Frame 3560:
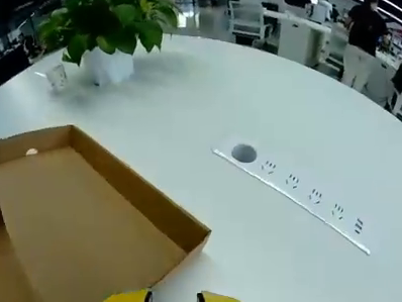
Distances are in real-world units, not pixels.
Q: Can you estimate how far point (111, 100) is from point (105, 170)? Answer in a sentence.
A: I get 0.271 meters.
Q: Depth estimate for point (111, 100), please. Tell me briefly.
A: About 0.483 meters.
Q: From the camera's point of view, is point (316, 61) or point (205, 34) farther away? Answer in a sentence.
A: I'd go with point (205, 34).
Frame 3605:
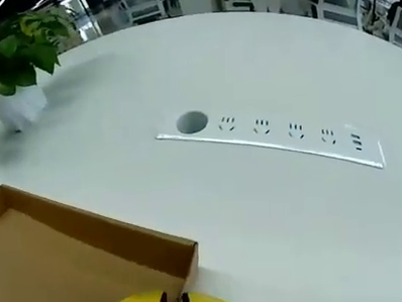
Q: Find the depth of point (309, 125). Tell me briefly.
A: 0.245 meters, roughly.
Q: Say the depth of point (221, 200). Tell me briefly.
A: Close to 0.200 meters.
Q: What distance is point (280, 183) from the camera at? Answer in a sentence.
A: The depth is 0.201 meters.
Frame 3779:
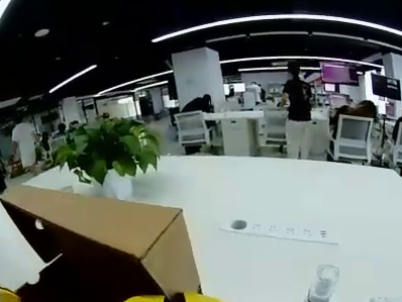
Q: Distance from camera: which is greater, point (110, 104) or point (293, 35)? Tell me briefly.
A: Point (110, 104).
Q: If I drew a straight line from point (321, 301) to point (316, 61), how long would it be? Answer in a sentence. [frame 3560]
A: I get 3.199 meters.
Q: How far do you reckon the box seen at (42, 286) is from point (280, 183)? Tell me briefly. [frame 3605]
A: About 0.252 meters apart.
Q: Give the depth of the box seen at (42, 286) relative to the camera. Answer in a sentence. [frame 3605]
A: Its depth is about 0.126 meters.
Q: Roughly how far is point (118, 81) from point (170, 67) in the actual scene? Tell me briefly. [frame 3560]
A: Looks like 0.163 meters.
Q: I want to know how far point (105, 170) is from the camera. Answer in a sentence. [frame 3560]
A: The camera is 0.277 meters from point (105, 170).
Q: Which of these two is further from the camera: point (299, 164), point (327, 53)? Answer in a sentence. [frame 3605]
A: It would be point (327, 53).
